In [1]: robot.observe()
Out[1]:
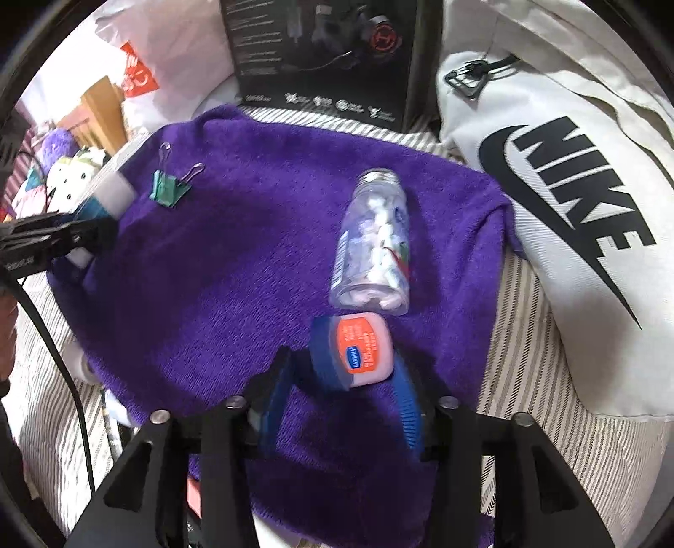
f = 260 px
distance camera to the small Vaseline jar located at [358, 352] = 4.2in
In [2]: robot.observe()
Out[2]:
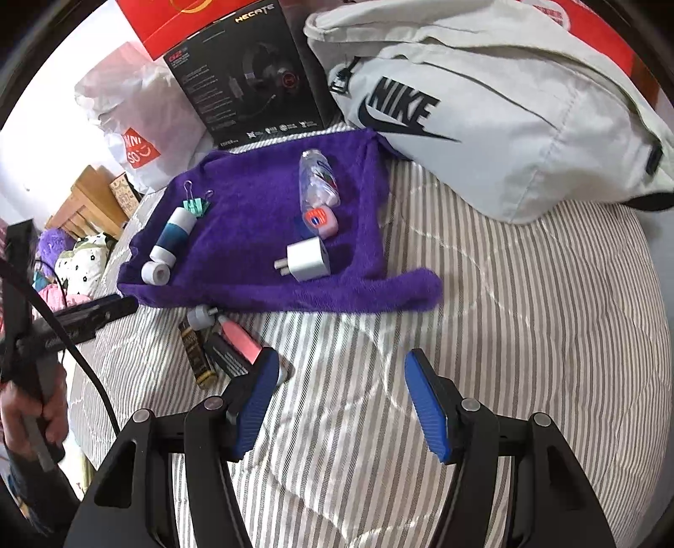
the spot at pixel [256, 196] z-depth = 11.4in
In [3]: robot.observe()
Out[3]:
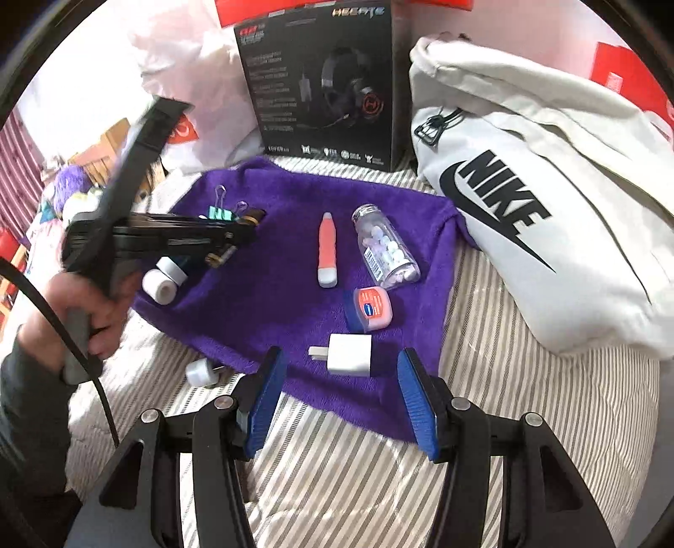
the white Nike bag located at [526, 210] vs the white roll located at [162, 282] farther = the white roll
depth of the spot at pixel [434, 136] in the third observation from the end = 8.5in
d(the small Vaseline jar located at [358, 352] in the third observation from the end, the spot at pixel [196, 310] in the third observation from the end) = 3.9in
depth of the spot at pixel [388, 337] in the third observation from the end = 4.3in
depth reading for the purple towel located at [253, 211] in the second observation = 11.0in
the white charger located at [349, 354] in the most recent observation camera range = 6.4in
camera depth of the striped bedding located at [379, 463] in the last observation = 5.8in
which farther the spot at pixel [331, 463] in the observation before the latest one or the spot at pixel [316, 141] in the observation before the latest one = the spot at pixel [316, 141] in the observation before the latest one
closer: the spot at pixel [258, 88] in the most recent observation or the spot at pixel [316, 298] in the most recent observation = the spot at pixel [316, 298] in the most recent observation
